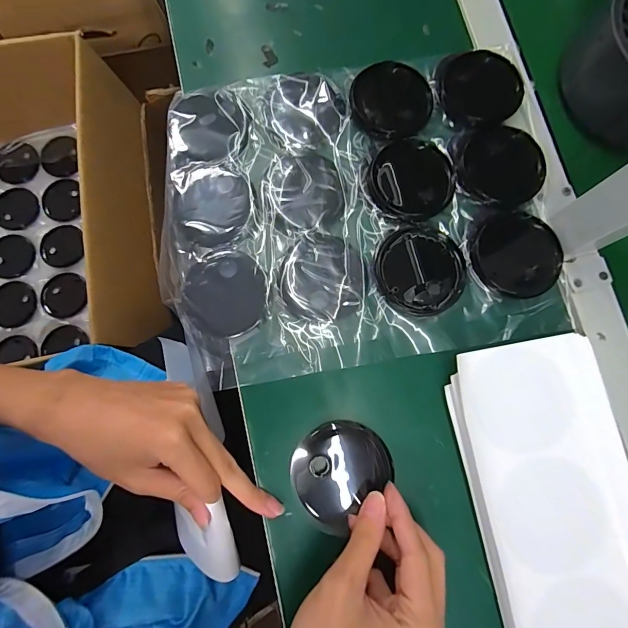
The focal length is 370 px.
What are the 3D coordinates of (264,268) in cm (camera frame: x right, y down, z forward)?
(-4.2, -3.8, 31.8)

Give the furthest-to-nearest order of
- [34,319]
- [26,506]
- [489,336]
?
1. [34,319]
2. [489,336]
3. [26,506]

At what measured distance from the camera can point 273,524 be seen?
0.30m

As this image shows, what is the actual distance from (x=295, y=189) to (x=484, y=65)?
0.22 metres

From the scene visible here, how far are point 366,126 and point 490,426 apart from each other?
0.935 feet

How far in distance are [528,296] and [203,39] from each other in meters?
0.40

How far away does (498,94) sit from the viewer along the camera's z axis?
1.155 feet

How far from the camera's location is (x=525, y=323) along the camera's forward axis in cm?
32.0

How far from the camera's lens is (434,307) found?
1.046 ft

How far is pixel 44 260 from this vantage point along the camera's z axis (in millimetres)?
640

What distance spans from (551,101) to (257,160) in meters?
0.33

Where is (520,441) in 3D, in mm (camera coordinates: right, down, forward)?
(162, 101, 293)

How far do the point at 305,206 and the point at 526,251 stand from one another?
19.8cm

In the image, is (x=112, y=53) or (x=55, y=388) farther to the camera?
(x=112, y=53)

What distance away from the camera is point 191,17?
38.0 cm

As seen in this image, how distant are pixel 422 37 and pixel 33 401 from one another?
0.48 metres

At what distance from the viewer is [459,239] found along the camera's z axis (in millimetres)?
330

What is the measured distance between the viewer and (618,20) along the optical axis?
31.2cm

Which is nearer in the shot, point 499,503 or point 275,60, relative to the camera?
point 499,503

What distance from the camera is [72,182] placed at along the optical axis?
26.02 inches

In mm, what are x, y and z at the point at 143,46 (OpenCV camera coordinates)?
(-375, -590, 823)

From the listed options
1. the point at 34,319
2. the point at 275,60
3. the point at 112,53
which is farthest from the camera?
the point at 112,53
